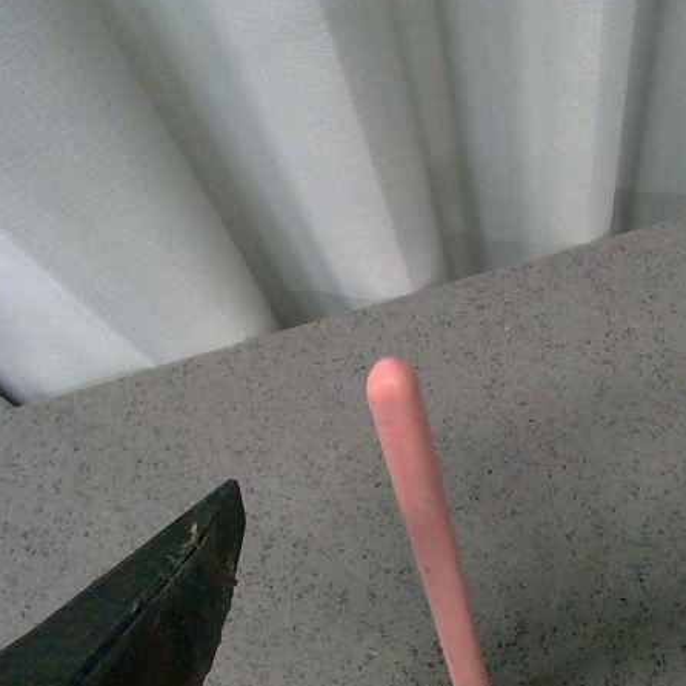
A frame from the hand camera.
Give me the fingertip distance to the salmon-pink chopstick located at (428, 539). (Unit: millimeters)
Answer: The fingertips are 11 millimeters from the salmon-pink chopstick located at (428, 539).
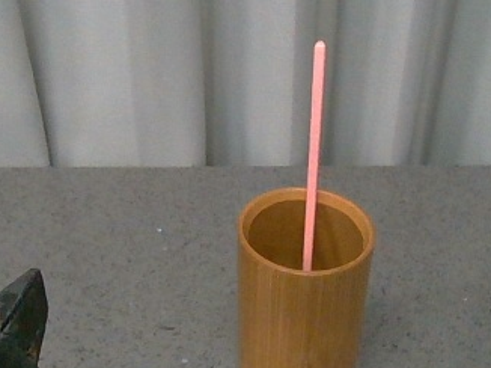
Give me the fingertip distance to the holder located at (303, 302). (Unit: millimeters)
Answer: The fingertips are 244 millimeters from the holder located at (303, 302).
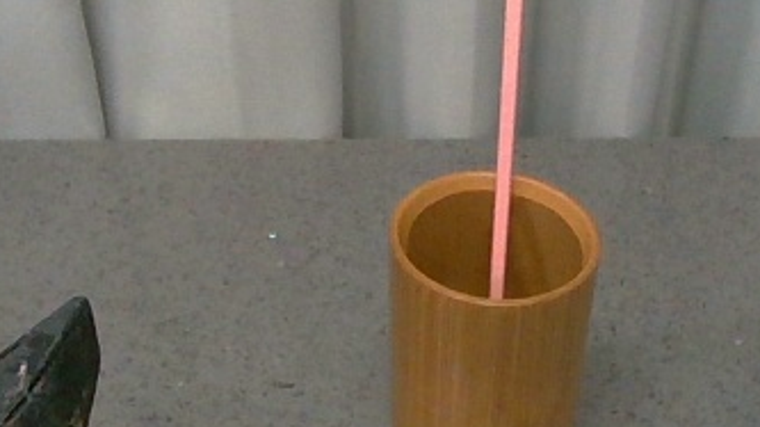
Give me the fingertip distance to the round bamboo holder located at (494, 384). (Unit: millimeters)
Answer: The fingertips are 255 millimeters from the round bamboo holder located at (494, 384).
